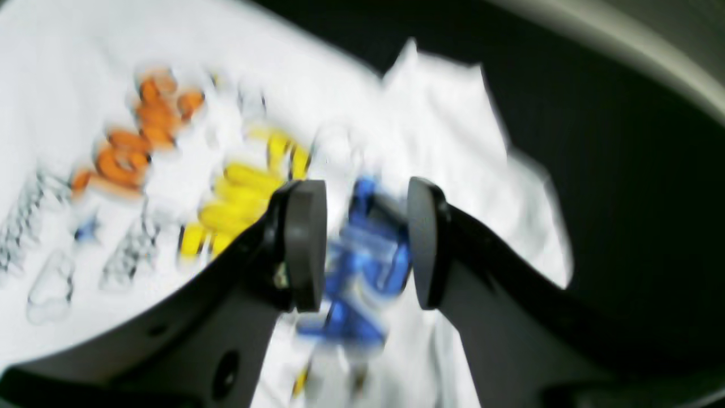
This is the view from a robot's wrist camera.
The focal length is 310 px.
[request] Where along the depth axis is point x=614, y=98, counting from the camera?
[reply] ~426 mm
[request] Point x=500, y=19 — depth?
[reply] ~420 mm
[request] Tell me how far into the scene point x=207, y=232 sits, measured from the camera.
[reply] ~263 mm
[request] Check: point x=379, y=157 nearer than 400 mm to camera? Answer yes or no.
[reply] yes
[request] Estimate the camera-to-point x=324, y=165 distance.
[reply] ~305 mm
